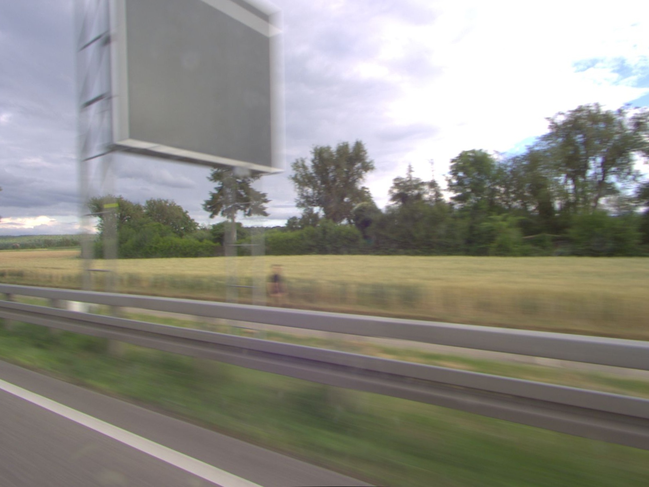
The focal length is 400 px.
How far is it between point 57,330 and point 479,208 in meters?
37.0

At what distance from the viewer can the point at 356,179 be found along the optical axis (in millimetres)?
56063

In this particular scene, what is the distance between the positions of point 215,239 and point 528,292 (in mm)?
55994

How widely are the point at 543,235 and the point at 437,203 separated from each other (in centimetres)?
1095

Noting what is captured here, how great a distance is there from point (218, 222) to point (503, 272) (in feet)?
164

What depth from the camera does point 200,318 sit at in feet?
15.9

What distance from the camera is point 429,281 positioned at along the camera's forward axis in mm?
15241

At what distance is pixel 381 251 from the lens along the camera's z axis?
3799 centimetres

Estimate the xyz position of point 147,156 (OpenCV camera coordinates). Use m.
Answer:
(-3.15, -1.49, 7.25)

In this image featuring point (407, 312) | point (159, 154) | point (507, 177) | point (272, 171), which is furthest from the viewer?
point (507, 177)

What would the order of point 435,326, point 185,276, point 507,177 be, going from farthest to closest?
point 507,177, point 185,276, point 435,326

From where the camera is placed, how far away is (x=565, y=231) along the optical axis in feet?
121

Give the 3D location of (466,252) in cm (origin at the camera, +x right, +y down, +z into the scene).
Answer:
(1232, 73, 3415)

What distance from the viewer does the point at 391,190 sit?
45643mm

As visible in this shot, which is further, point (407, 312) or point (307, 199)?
point (307, 199)

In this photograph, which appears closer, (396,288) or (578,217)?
(396,288)

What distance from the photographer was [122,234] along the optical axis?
6116 centimetres

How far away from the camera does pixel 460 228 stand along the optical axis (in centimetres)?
3416

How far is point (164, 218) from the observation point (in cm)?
7644

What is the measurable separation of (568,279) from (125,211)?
6750cm

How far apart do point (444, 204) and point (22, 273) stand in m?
36.0

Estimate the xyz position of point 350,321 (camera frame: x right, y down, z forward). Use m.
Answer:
(0.87, 2.52, 13.39)

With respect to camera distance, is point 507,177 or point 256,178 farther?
point 507,177
